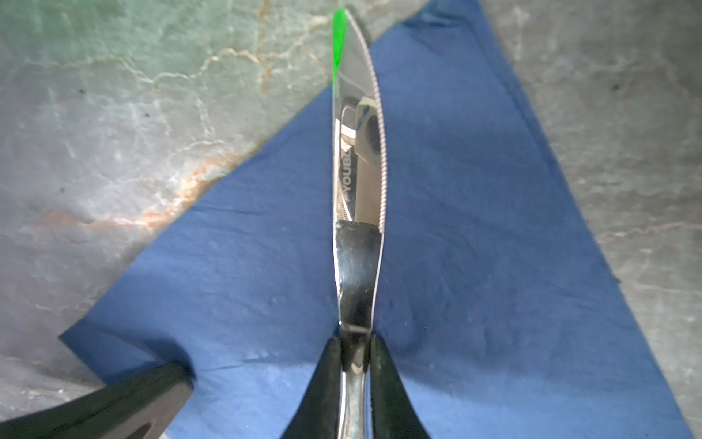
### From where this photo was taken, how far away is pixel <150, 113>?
83 mm

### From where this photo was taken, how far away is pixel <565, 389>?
88 mm

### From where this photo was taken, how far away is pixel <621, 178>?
70 mm

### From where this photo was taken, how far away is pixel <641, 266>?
76 mm

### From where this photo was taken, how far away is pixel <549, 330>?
83 mm

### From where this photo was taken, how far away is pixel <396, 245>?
82 mm

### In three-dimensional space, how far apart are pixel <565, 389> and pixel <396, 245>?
79 mm

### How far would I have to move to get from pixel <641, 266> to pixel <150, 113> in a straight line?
164 mm

